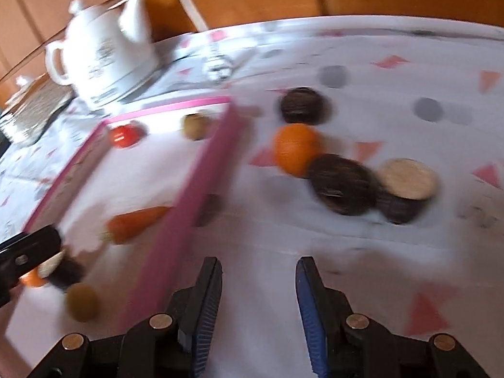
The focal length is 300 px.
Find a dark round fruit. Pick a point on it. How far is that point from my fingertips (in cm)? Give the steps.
Where the fingertips would meet: pixel (260, 267), depth ~ 12.9 cm
Dark round fruit: pixel (340, 182), depth ~ 17.3 cm
Ahead = object depth - fingertip depth = 17.3 - 12.9 = 4.4 cm
Right of the fingertips ~ 4.8 cm
Down from the fingertips ~ -3.8 cm
Straight-line distance = sqrt(ahead**2 + right**2 + down**2) = sqrt(4.4**2 + 4.8**2 + (-3.8)**2) = 7.5 cm
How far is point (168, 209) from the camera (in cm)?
22.4
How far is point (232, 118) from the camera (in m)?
0.259
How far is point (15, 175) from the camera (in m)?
0.437
